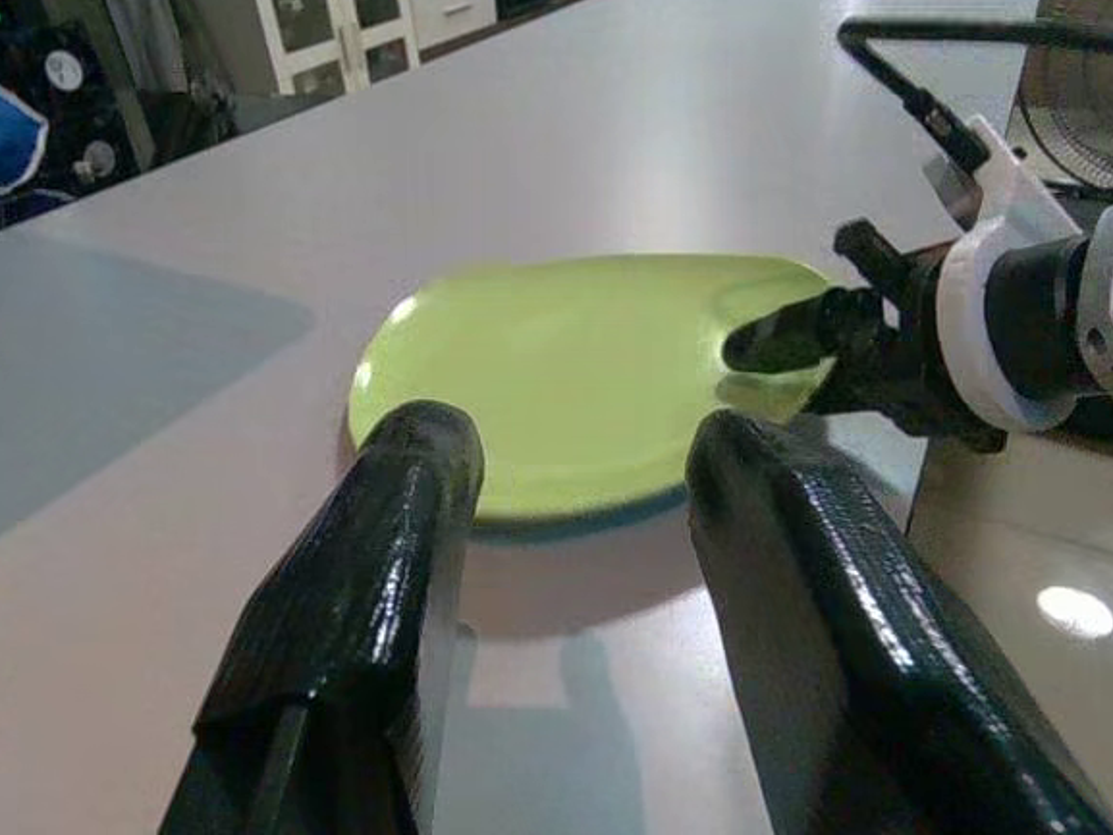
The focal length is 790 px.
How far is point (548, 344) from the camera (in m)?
0.38
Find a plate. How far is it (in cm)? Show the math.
Location: (570, 373)
Edge pixels: (348, 406), (827, 372)
Size in pixels = sqrt((827 - 348)^2 + (406 - 372)^2) = 480 px
Physical size: about 20.0 cm
Distance = focal length * physical size / size in pixels = 790 * 20.0 / 480 = 32.9 cm
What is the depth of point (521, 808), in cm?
20.0
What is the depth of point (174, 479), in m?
0.34
